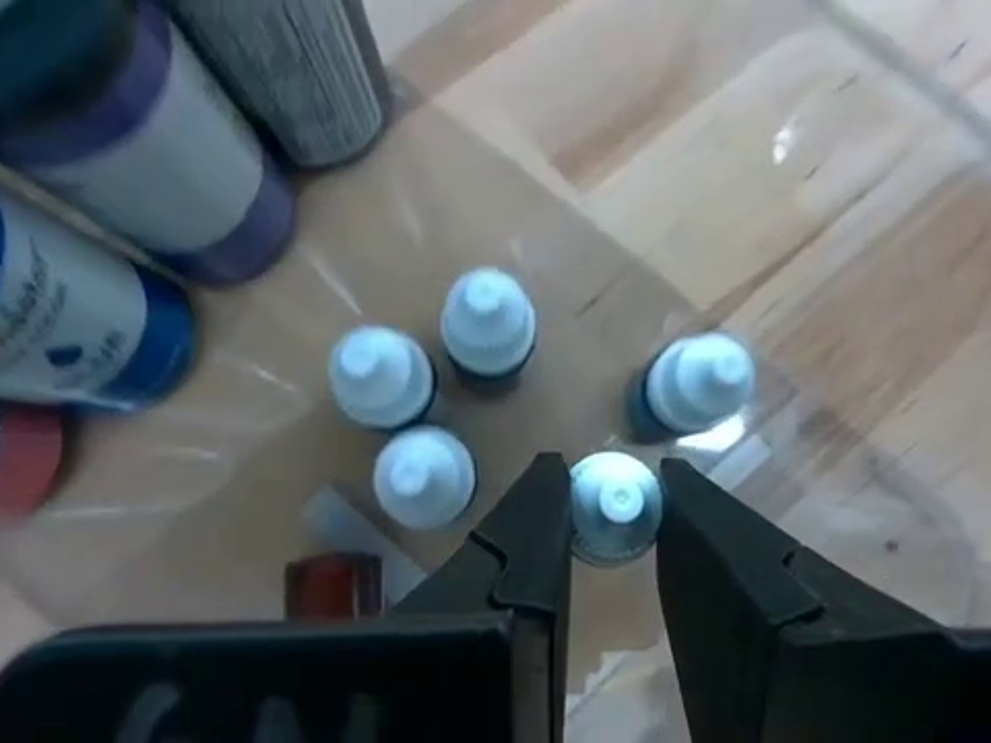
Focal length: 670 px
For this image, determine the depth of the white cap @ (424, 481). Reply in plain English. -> From the viewpoint of this photo, the white cap @ (424, 481) is 11 cm away.
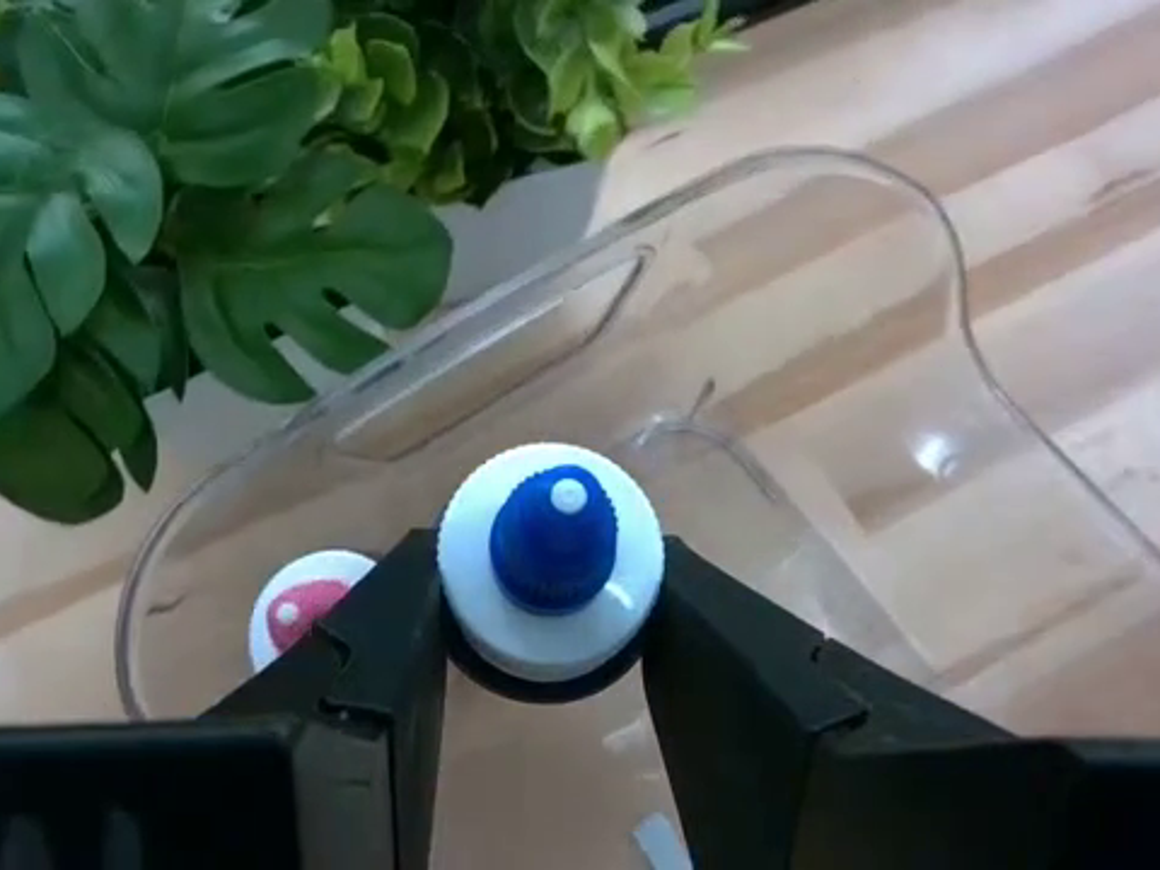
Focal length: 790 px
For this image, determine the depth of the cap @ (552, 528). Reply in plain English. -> From the viewpoint of this photo, the cap @ (552, 528) is 8 cm away.
